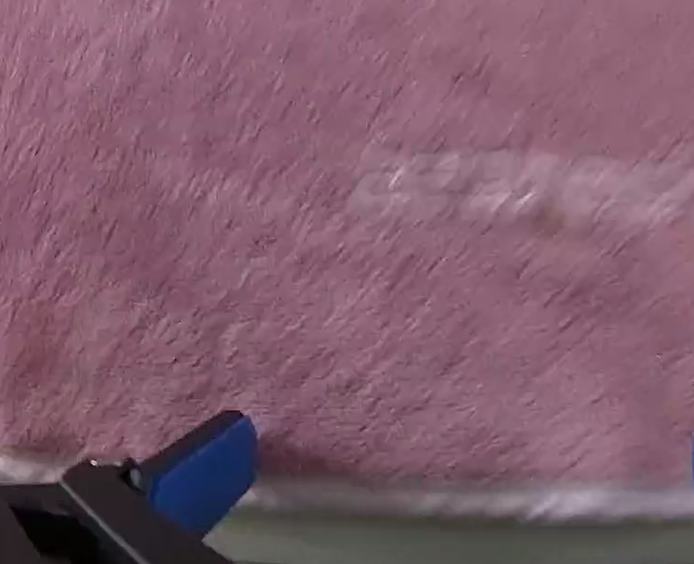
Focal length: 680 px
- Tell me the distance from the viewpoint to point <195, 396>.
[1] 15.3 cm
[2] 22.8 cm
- [1] 15.3 cm
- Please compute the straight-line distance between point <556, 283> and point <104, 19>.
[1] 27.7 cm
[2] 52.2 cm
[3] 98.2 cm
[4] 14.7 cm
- [4] 14.7 cm
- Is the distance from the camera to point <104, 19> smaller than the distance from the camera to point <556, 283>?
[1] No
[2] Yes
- [1] No
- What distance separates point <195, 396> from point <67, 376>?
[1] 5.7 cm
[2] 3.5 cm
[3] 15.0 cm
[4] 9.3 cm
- [2] 3.5 cm
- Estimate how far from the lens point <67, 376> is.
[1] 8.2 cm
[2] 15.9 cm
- [2] 15.9 cm
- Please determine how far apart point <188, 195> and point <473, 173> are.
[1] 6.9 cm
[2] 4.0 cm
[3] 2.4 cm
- [1] 6.9 cm
